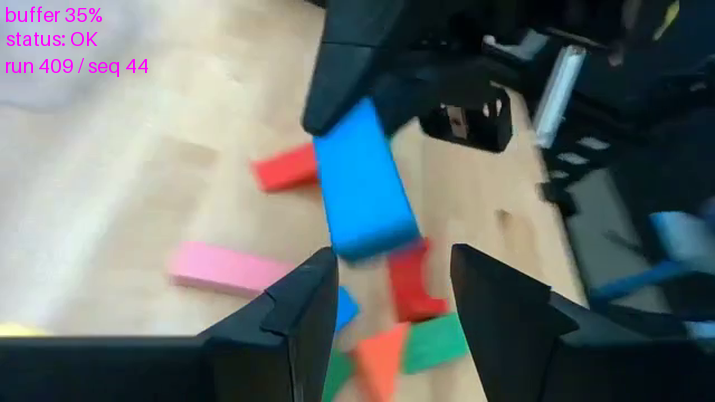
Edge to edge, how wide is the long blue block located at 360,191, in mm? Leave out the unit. 23
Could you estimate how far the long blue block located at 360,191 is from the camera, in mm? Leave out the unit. 103
